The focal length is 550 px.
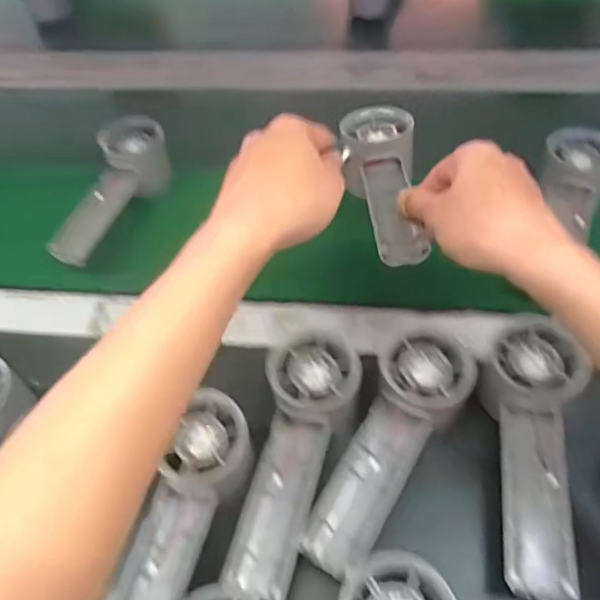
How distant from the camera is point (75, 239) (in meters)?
0.464

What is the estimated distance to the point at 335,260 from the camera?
44.9 centimetres

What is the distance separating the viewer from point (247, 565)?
12.23 inches

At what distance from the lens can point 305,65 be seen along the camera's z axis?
68.7cm

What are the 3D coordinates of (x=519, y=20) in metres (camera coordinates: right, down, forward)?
(0.439, -0.560, 1.098)

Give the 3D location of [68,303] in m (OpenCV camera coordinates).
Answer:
(-0.198, 0.003, 0.468)

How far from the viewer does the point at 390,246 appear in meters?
0.366

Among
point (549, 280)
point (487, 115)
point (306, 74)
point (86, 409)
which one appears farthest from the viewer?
point (487, 115)

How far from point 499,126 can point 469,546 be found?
0.649 metres

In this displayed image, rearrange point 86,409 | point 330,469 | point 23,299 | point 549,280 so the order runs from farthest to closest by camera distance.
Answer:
1. point 23,299
2. point 330,469
3. point 549,280
4. point 86,409

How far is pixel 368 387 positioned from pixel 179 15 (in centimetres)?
90.1

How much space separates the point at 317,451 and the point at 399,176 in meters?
0.218

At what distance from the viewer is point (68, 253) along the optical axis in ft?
1.496

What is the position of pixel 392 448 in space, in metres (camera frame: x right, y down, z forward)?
(0.058, 0.093, 0.342)

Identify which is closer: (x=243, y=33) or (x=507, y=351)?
(x=507, y=351)

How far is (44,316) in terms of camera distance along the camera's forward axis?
448mm

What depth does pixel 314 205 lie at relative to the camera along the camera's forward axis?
0.952 ft

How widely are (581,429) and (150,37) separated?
0.979 m

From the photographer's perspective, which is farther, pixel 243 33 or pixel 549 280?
pixel 243 33

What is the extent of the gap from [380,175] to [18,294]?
32.8 cm

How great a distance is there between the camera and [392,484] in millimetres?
326

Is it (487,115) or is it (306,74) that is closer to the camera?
(306,74)

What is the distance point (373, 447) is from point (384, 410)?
2.6cm
